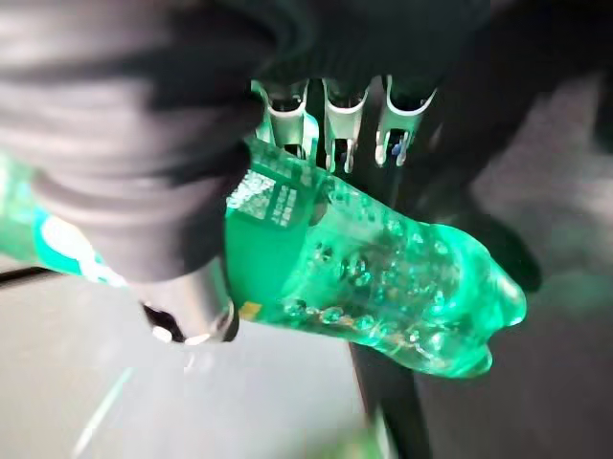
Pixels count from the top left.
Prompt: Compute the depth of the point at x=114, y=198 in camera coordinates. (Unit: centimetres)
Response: 5.3

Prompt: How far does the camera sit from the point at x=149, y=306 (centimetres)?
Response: 7.7

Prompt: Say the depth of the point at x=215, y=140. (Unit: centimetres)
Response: 5.2

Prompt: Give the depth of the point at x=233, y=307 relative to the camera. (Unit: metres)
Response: 0.094

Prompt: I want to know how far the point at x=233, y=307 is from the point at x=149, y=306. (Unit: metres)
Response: 0.025

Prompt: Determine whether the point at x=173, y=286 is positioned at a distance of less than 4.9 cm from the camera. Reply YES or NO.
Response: NO.

